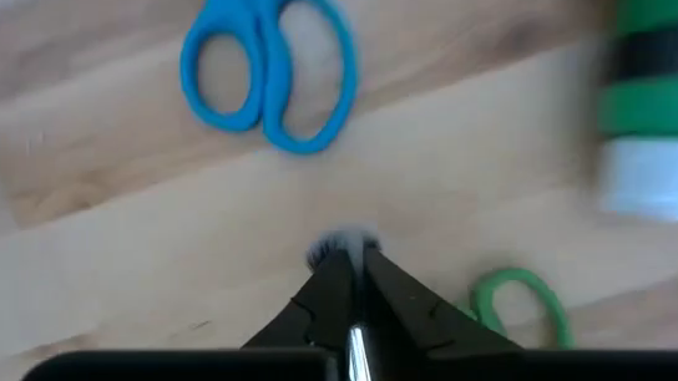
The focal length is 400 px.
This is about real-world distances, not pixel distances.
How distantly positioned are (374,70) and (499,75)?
4.1 cm

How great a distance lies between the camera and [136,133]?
0.452 ft

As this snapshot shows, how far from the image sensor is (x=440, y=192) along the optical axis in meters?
0.140

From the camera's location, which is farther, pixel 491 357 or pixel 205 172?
pixel 205 172

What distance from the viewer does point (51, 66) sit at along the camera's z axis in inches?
5.30

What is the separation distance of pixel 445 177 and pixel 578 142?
45 mm

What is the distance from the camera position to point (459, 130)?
137 mm

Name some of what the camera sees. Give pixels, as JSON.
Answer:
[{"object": "thin dark-handled brush", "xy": [353, 336]}]

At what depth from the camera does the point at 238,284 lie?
0.145m

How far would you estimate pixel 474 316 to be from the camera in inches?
5.71

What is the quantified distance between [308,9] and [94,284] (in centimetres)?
12.5

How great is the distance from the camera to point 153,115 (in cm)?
13.7

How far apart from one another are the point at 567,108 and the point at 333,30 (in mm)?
81

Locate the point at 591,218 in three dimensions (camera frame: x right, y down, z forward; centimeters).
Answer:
(8.6, 1.0, 14.1)

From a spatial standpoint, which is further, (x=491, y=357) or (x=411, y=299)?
(x=411, y=299)

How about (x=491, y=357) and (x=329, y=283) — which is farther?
(x=329, y=283)

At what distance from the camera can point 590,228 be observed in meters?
0.141

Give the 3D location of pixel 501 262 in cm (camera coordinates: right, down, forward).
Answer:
(5.7, 2.5, 14.3)
